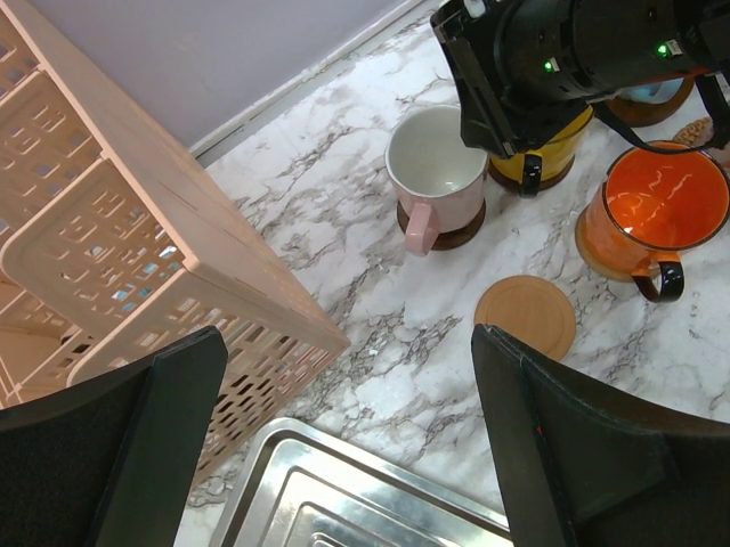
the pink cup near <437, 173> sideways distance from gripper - 7 centimetres right
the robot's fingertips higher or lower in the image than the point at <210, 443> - higher
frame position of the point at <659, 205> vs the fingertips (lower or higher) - higher
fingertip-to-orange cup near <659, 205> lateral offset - 27 centimetres right
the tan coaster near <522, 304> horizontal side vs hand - right
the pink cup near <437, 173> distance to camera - 38 centimetres
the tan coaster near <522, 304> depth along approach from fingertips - 17 centimetres
